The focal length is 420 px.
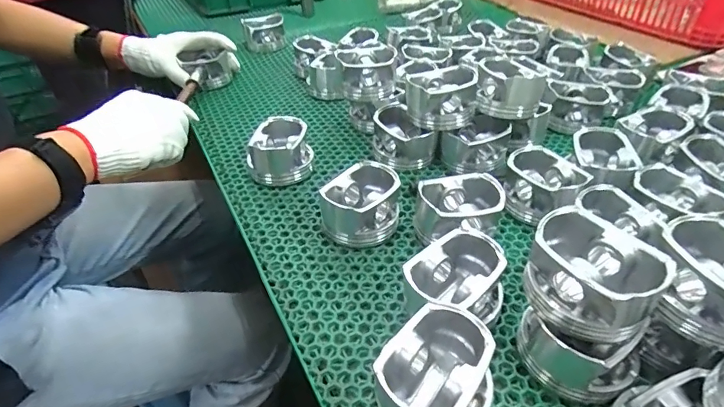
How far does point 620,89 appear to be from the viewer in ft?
1.83

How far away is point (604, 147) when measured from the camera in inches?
17.84

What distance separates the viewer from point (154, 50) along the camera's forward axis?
0.64 meters

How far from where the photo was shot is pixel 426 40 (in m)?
0.70

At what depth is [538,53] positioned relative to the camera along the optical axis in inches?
28.02

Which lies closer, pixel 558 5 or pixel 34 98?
pixel 34 98

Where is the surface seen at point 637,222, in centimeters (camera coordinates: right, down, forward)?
(23.5, 1.6, 35.9)

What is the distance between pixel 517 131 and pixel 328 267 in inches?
11.08

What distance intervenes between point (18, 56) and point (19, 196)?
0.46 meters

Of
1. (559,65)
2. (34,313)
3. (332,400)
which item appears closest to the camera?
(332,400)

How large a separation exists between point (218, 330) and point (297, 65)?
0.42 meters

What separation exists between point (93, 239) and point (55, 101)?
256mm

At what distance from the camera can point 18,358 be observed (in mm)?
442

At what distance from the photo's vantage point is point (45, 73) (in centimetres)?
66.8

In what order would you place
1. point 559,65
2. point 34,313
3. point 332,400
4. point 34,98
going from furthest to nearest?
point 34,98 > point 559,65 > point 34,313 > point 332,400

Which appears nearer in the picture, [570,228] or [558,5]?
[570,228]

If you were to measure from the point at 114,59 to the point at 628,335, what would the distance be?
74.4cm

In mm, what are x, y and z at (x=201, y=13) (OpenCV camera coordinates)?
(-383, -454, 1001)

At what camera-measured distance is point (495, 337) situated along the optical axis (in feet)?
1.05

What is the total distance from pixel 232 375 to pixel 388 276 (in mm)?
337

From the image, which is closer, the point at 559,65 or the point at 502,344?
the point at 502,344

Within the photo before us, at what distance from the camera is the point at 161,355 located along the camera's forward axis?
505 millimetres

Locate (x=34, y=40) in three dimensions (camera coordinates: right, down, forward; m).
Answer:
(-0.489, -0.244, 0.627)
